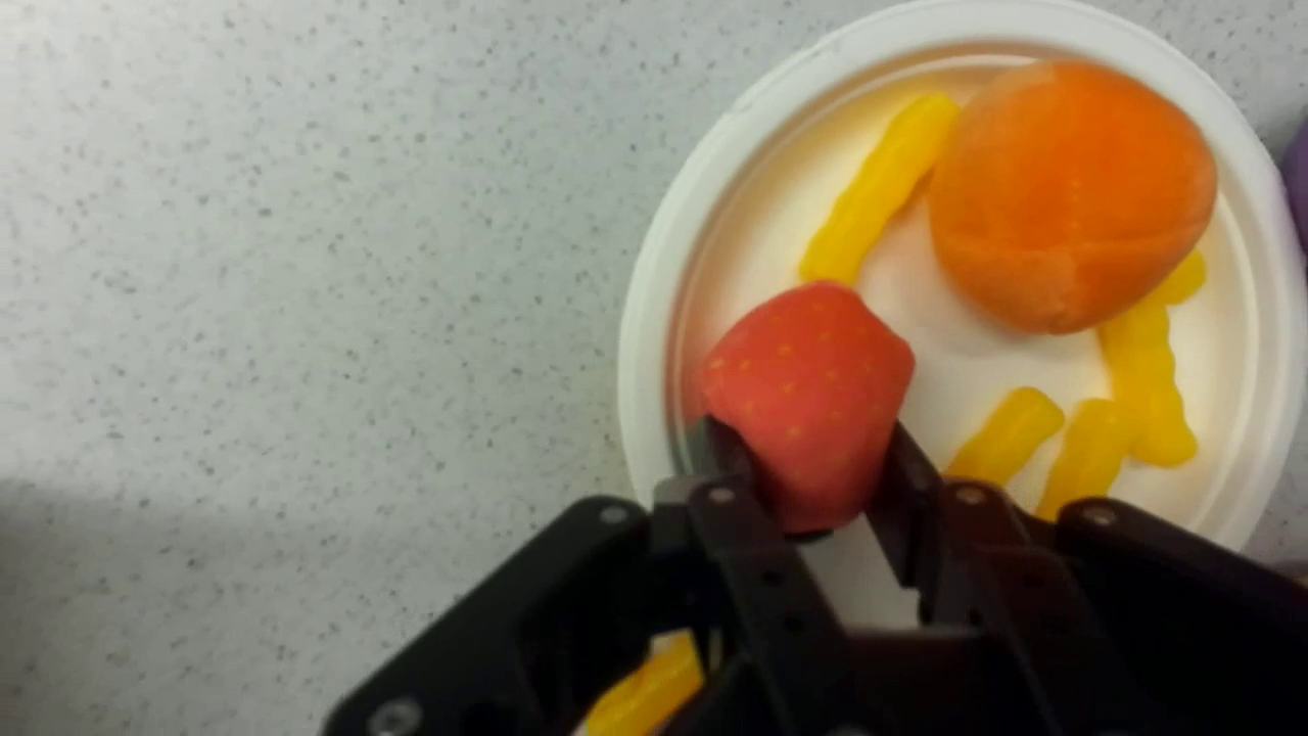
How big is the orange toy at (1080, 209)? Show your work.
Physical size: about 5.0 cm
Edges: (956, 126), (1171, 270)
Apparent size = sqrt((1171 - 956)^2 + (270 - 126)^2) = 259 px
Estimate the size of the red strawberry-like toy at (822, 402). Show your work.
Physical size: about 4.3 cm
Edges: (762, 305), (873, 483)
Apparent size = sqrt((873 - 762)^2 + (483 - 305)^2) = 210 px
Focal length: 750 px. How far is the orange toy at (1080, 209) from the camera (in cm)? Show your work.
Distance from the camera = focal length * physical size / apparent size = 750 * 5.0 / 259 = 14.5 cm
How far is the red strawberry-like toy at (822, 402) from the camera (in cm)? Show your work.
Distance from the camera = focal length * physical size / apparent size = 750 * 4.3 / 210 = 15.4 cm
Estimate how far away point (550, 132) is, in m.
0.177
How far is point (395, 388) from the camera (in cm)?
18.2
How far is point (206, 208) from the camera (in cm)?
17.1
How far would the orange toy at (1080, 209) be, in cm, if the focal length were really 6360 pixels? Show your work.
Distance from the camera = focal length * physical size / apparent size = 6360 * 5.0 / 259 = 122.8 cm
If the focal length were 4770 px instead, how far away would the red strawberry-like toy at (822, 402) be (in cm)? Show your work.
Distance from the camera = focal length * physical size / apparent size = 4770 * 4.3 / 210 = 97.7 cm
